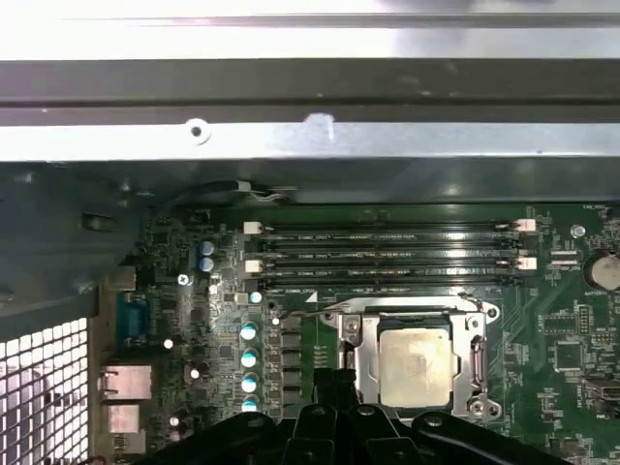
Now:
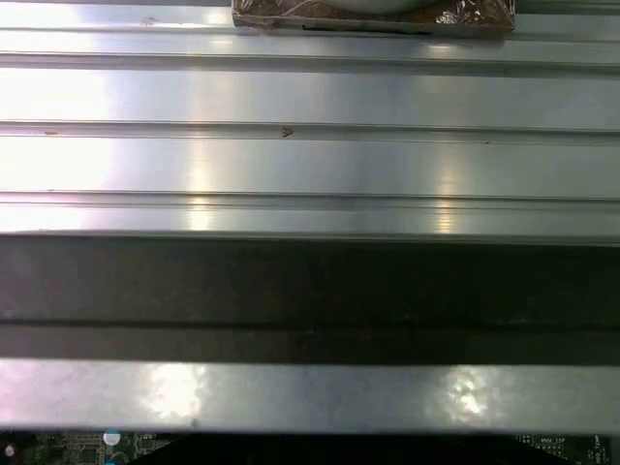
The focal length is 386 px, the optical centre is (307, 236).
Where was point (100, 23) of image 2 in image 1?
out of view
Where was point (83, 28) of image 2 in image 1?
out of view
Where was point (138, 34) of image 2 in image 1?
out of view
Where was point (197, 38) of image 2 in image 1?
out of view
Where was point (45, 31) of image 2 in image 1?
out of view
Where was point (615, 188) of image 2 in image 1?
out of view
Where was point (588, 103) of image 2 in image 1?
out of view
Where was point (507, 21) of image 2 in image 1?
out of view
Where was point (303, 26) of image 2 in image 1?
out of view
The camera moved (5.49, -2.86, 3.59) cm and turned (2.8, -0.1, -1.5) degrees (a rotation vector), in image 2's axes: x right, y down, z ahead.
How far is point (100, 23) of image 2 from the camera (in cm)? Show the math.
Match in image 1: out of view, so can't triangulate
Depth by eye ≈ 22.1 cm
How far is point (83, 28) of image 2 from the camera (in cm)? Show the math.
Match in image 1: out of view, so can't triangulate
Depth by eye ≈ 22.1 cm
